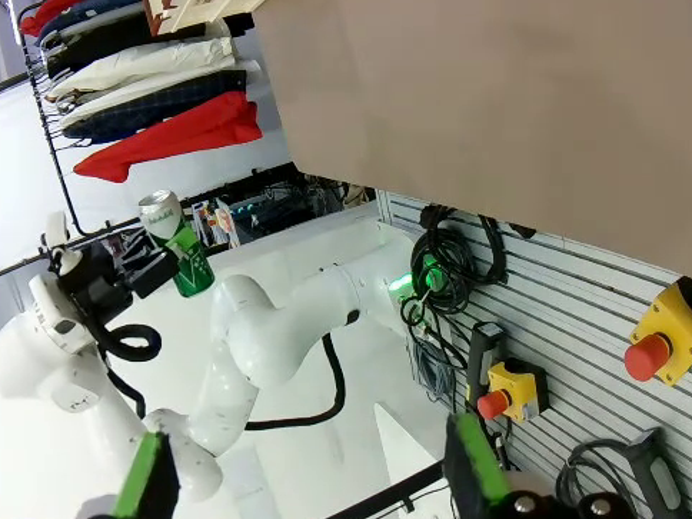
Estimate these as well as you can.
When the point at (463, 250) and the point at (501, 183) are compared by camera distance, the farther is the point at (463, 250).
Depth-wise, of the point at (115, 120) and the point at (13, 179), the nearer is the point at (115, 120).
The point at (325, 459) sits 2.1 m from the camera.
